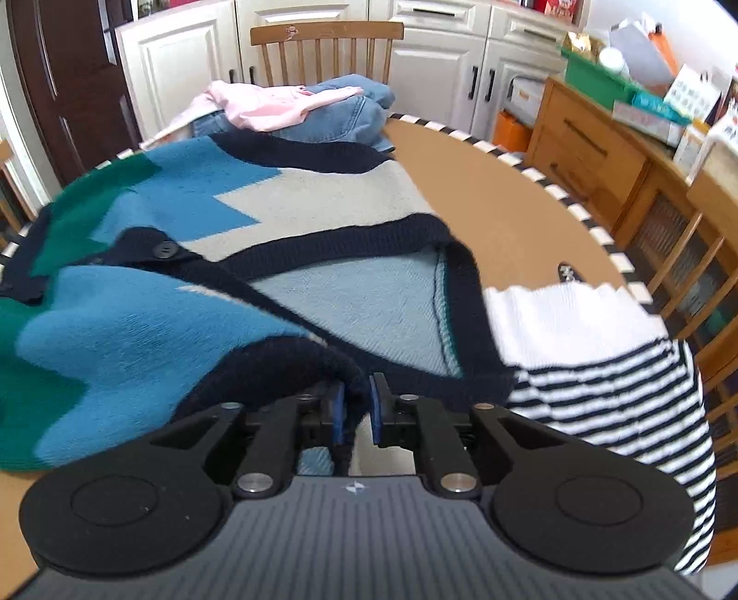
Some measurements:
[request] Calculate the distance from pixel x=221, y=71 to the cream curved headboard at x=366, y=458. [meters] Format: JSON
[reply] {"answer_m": null}
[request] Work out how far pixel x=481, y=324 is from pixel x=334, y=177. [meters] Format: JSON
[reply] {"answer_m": 0.222}
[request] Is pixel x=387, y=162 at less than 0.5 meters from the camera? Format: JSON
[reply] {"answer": true}
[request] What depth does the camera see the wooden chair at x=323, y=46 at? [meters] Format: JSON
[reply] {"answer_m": 0.853}
